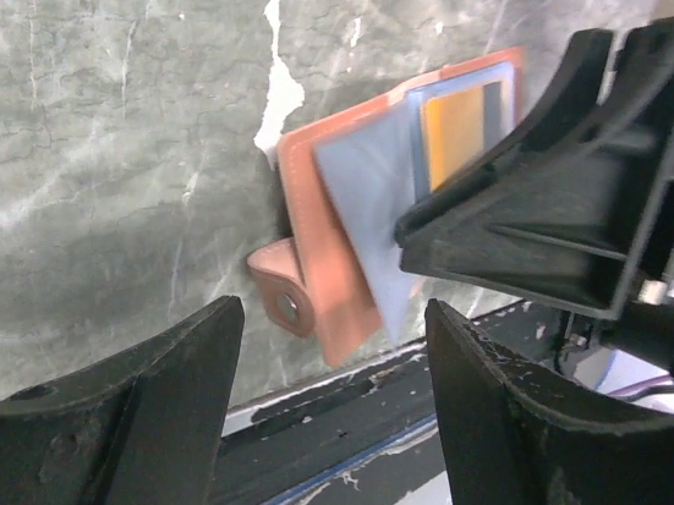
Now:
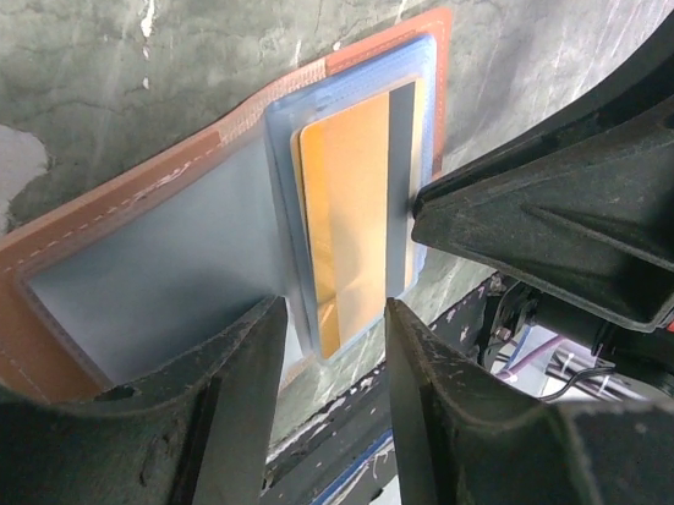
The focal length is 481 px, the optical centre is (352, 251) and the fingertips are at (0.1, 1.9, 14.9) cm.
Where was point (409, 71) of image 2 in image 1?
[495, 78]
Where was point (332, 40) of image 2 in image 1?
[443, 62]
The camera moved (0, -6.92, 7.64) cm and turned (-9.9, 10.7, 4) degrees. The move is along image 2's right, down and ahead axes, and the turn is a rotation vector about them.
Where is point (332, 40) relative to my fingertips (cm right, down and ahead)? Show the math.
Same point in image 1: (443, 62)
Lens distortion: small
Without the rotation = (443, 62) rotated by (9.9, -10.7, -4) degrees = (339, -41)
Parallax in y = -41 − 40 = -81 px
Pixels from centre = -41 − 251 = -292 px
Depth = (focal length × move down − pixels from centre × move ahead) / parallax = (481 × (-6.92) − (-292) × 7.64) / (-81) = (-3328.52 − (-2230.88)) / (-81) = -1097.64 / (-81) = 13.6 cm
Right of the camera = (x − centre x) × depth / focal length = (332 − 352) × 13.6 / 481 = -0.6 cm
Down from the camera = (y − centre y) × depth / focal length = (40 − 251) × 13.6 / 481 = -6.0 cm
Offset = (right, down, depth) − fingertips = (-0.6, -6.0, 13.6) − (0.1, 1.9, 14.9) = (-0.7, -7.9, -1.3) cm
Is that point where the fingertips would close? no
